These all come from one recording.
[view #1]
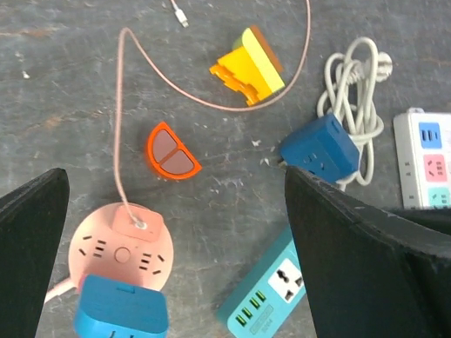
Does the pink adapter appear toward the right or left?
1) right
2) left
2)
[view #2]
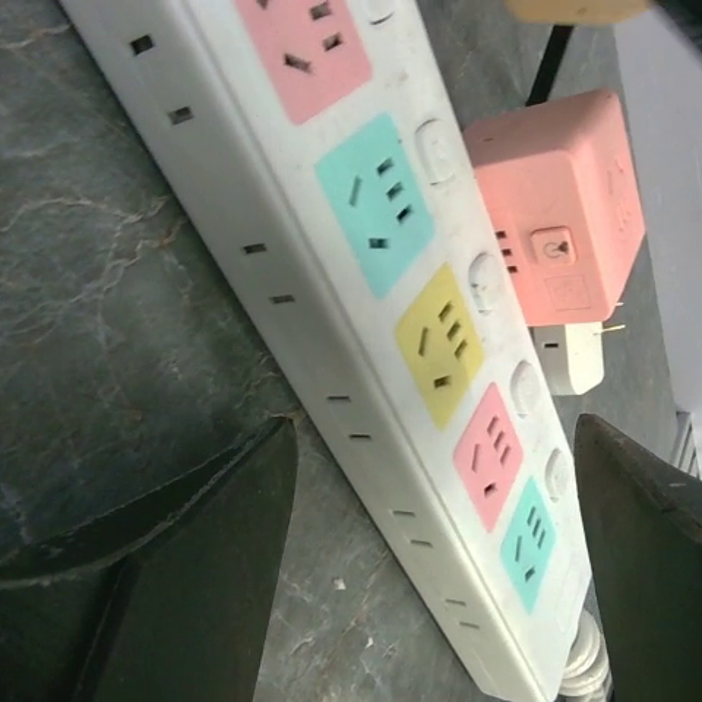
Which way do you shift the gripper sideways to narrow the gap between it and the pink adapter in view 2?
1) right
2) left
1)
